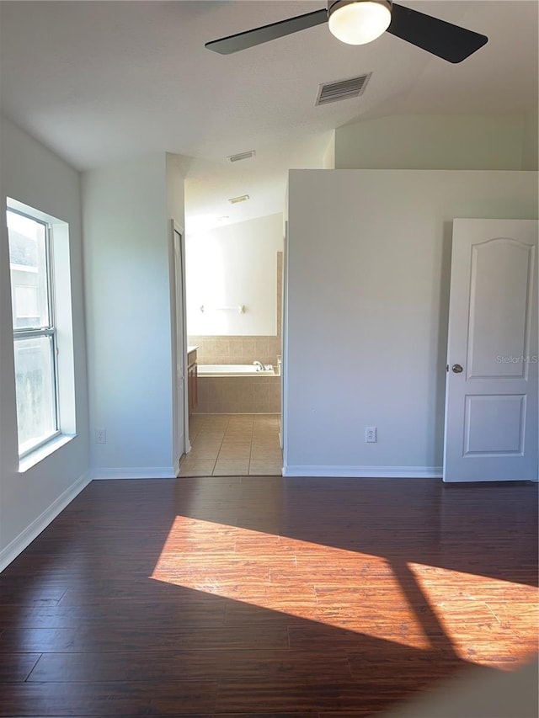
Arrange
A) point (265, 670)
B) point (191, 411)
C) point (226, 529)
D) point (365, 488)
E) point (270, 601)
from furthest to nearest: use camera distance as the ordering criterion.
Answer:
point (191, 411) → point (365, 488) → point (226, 529) → point (270, 601) → point (265, 670)

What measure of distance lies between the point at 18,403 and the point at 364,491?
260 cm

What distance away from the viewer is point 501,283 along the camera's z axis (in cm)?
379

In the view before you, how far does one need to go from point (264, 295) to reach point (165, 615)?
5.51 meters

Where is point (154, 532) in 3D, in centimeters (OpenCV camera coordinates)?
(-75, 113, 309)

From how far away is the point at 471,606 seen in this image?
2.32 meters

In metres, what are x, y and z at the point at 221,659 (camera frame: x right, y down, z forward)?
(-0.20, 1.26, 1.98)

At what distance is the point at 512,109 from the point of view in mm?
3959

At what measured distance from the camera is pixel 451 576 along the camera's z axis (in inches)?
102

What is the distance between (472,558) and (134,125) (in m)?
3.40

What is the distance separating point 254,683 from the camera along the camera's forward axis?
6.09 feet

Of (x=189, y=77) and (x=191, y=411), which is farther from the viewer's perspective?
(x=191, y=411)

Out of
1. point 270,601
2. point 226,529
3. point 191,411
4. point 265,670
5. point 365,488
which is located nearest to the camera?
point 265,670

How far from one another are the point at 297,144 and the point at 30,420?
3.17m

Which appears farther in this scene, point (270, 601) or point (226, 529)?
point (226, 529)

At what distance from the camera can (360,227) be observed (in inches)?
153

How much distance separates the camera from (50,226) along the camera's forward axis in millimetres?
3502

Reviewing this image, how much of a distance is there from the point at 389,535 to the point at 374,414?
46.9 inches

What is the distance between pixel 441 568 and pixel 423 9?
3.04 metres

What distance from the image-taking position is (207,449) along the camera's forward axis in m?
4.86

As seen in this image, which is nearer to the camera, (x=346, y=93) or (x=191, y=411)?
(x=346, y=93)

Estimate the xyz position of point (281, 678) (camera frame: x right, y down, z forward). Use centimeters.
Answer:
(5, 127, 188)

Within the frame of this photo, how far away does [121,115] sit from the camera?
2.87 metres
